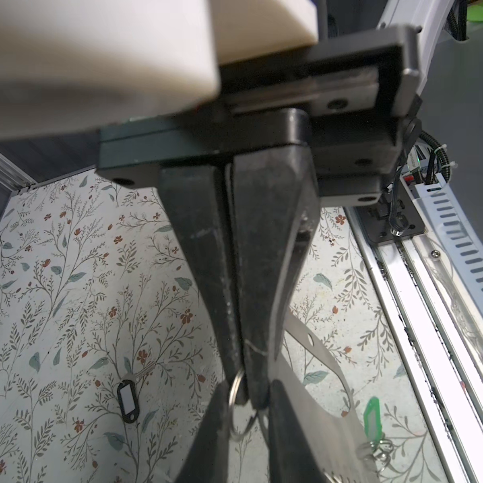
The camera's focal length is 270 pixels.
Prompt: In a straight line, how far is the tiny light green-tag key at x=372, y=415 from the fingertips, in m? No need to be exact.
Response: Close to 0.25 meters.

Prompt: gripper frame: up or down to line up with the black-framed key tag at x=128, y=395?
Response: It's down.

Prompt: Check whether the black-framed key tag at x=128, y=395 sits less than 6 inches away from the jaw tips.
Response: no

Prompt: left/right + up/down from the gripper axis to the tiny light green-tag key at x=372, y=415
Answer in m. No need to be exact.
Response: It's 0.13 meters right and 0.18 meters down.

